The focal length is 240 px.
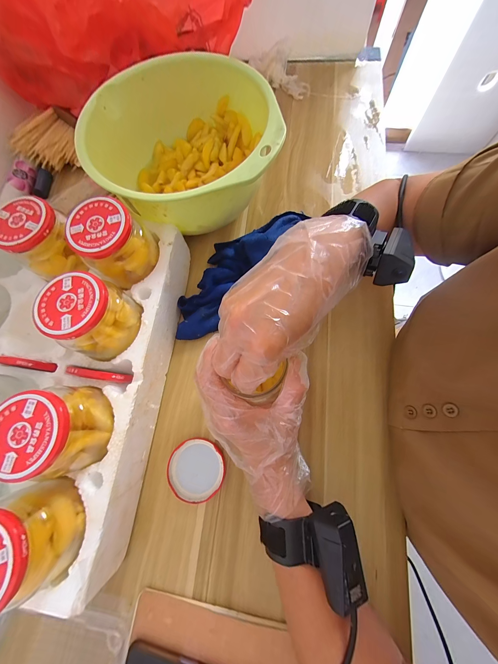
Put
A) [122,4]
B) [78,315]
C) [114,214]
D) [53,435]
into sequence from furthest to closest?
[122,4] → [114,214] → [78,315] → [53,435]

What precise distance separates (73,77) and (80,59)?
0.164 ft

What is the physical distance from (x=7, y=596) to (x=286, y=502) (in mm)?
216

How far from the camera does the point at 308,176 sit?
418 millimetres

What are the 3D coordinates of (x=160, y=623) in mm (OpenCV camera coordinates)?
(-96, 315, 255)

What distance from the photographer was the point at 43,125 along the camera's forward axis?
422 mm

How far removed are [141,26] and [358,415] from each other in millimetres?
640

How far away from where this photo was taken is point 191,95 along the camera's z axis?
0.370 meters

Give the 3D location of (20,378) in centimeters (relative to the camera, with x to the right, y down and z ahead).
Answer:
(-27.1, 5.6, 27.9)

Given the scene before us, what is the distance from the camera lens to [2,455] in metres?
0.193

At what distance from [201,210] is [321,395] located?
28.9 cm

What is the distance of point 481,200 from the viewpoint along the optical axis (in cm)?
20.8

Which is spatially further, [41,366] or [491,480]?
[41,366]

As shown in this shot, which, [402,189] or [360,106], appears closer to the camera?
[402,189]

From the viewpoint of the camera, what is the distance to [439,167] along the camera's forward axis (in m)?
1.574

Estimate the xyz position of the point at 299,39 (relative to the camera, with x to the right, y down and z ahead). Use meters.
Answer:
(0.177, -1.018, 0.821)

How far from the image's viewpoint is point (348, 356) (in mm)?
325

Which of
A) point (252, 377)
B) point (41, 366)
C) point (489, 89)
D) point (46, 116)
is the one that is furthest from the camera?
point (489, 89)

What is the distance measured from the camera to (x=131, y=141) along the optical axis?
40.3 centimetres

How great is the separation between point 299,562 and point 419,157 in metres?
2.145

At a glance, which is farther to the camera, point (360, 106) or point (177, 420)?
point (360, 106)

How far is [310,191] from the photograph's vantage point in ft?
1.350

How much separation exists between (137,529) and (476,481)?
357 mm
